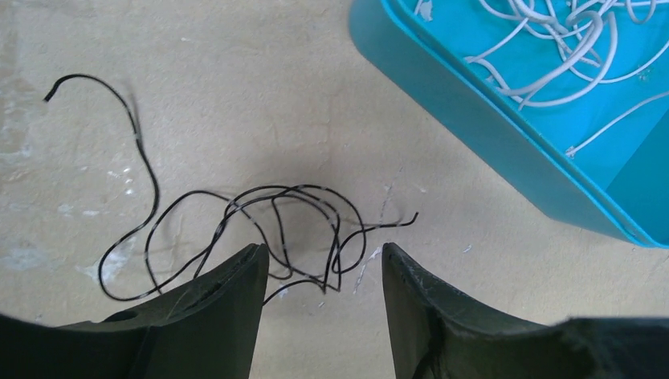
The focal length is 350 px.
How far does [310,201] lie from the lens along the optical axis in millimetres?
182

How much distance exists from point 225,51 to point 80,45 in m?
0.062

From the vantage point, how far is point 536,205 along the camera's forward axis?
198mm

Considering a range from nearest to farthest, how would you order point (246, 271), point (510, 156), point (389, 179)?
point (246, 271), point (510, 156), point (389, 179)

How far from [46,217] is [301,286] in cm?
12.8

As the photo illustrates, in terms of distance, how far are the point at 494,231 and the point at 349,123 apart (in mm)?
107

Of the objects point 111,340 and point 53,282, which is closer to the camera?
point 111,340

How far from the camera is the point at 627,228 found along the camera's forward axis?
14.7 cm

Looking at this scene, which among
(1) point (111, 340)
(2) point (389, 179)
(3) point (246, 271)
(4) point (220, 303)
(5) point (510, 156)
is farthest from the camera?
(2) point (389, 179)

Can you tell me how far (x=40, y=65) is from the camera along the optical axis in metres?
0.155

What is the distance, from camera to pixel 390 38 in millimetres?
136

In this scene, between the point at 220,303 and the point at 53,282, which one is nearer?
the point at 220,303

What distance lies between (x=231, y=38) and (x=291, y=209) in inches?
3.45

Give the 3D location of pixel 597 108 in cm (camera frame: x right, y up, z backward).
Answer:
(15.2, 4.7, -19.5)

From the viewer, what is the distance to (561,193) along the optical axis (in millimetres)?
161

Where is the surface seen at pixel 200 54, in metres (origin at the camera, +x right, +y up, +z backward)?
(-0.063, 0.064, -0.163)

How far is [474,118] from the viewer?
154 mm

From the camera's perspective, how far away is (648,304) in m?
0.227

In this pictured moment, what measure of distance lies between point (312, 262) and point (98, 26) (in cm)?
15.0

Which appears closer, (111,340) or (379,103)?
(111,340)

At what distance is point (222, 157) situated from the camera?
172 millimetres

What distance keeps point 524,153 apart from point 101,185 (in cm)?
19.7

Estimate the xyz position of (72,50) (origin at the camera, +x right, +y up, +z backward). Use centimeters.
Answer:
(-11.7, 6.2, -15.5)
